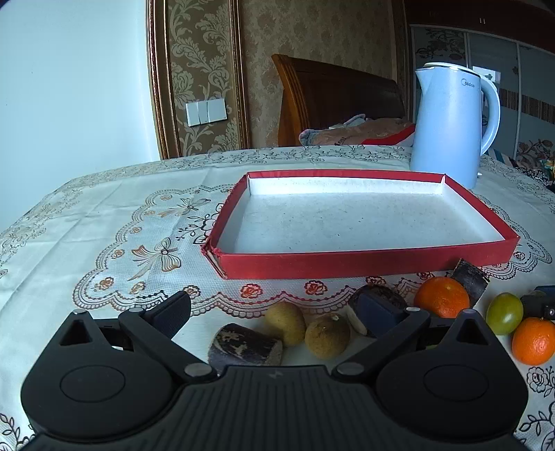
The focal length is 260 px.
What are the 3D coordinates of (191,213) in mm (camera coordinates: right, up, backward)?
(-112, 22, -337)

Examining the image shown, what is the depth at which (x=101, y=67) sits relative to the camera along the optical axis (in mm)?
593

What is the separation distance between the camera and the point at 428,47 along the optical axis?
238.4 cm

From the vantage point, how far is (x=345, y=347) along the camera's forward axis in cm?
15.1

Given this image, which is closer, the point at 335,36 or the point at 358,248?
the point at 358,248

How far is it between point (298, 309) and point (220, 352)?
59mm

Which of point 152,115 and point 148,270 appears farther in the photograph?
point 152,115

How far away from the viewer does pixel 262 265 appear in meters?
0.205

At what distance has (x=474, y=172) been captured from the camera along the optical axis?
0.383 m

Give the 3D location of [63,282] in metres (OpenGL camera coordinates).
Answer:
(-0.236, -0.058, -0.214)

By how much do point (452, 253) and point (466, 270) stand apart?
3.2 cm

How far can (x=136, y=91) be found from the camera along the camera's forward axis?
0.700 metres

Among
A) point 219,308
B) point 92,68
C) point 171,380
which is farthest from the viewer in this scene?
point 92,68

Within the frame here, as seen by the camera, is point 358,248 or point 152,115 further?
point 152,115

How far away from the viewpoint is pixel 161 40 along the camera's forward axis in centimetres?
64.9

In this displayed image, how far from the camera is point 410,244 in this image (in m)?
0.250

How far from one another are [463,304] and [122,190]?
54.7 centimetres

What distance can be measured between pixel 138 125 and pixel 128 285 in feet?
2.487

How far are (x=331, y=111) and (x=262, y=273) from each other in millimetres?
1373

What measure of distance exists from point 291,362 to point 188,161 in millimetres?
549

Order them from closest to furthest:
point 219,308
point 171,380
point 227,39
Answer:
point 171,380
point 219,308
point 227,39

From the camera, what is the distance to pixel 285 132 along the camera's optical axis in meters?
1.222

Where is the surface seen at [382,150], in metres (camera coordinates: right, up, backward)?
(0.274, 0.205, -0.606)
